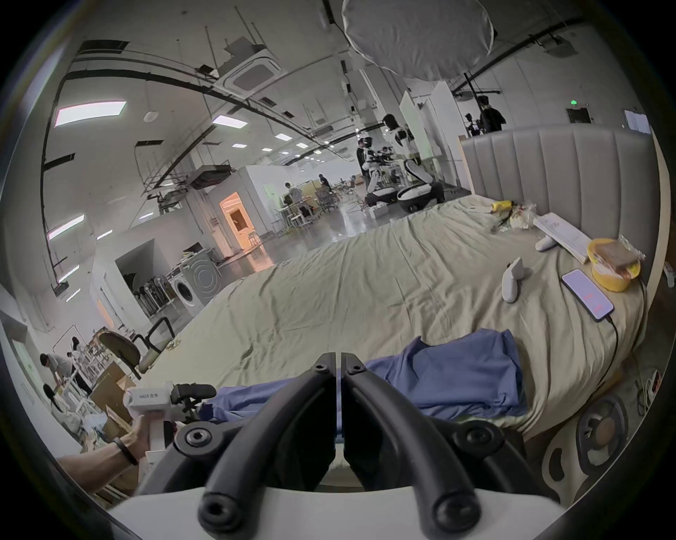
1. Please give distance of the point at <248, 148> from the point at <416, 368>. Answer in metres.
Close to 8.75 m.
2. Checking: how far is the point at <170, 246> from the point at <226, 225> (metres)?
Approximately 2.38 m.
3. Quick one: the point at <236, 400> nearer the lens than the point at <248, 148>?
yes
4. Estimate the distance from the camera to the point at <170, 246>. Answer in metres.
It's about 5.58 m away.
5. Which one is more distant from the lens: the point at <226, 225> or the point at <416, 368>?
It's the point at <226, 225>.
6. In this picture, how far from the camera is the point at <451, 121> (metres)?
Roughly 2.03 m from the viewpoint.
